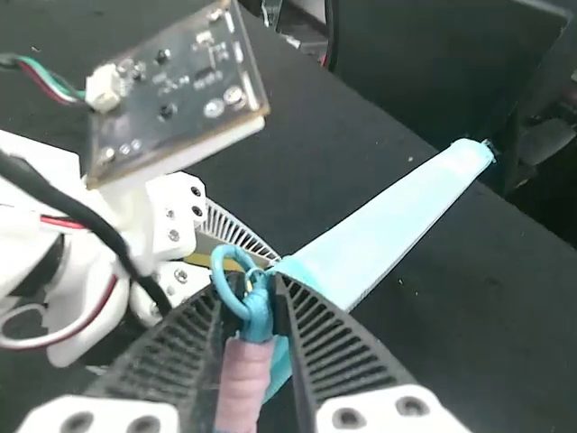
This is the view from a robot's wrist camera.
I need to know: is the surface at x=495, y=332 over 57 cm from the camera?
nope
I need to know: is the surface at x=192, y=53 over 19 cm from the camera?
nope
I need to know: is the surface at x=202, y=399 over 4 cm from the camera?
yep
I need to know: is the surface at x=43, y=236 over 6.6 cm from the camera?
yep
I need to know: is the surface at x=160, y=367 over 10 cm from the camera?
nope
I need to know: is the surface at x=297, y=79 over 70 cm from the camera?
nope
